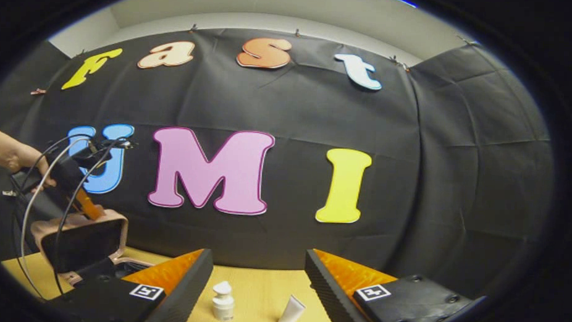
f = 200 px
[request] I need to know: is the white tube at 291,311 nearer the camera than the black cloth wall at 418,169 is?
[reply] Yes.
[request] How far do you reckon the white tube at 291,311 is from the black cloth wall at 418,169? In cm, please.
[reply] That's roughly 82 cm.
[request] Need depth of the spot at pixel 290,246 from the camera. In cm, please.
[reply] Around 62 cm.
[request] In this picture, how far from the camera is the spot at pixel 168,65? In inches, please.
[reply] 22 in or so.
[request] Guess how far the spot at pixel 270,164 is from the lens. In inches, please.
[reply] Estimated at 24 in.
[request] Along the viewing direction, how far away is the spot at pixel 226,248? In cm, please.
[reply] That's 58 cm.
